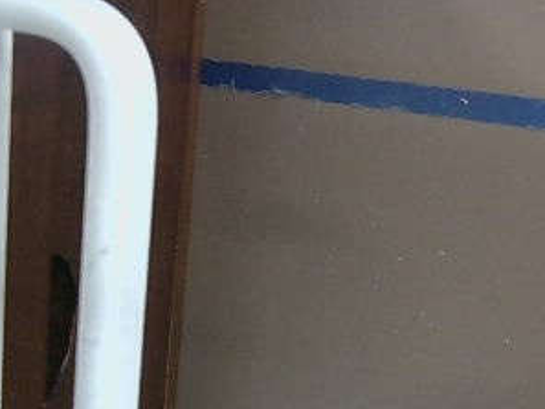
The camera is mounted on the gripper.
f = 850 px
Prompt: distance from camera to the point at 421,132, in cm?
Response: about 28.3 cm

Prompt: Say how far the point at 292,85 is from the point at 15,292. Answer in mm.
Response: about 139 mm

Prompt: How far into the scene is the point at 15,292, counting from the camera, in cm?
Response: about 17.8 cm

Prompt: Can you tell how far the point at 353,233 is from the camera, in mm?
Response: about 295 mm

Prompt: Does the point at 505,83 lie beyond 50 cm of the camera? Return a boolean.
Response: false

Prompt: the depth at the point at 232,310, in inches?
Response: about 12.3 in

